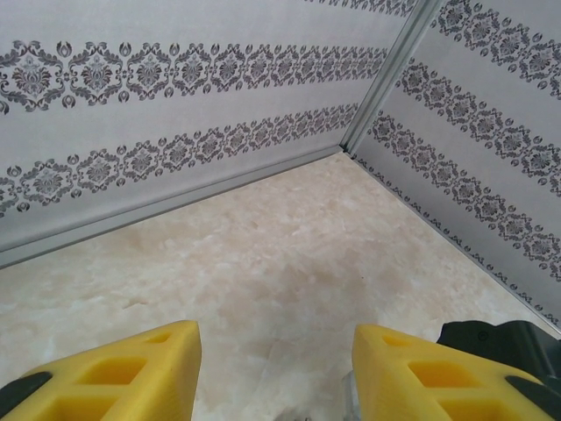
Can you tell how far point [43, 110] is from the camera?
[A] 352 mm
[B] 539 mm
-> A
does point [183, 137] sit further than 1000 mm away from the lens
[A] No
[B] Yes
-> A
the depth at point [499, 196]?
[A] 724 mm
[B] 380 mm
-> A
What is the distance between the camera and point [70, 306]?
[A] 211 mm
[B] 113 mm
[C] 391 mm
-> C
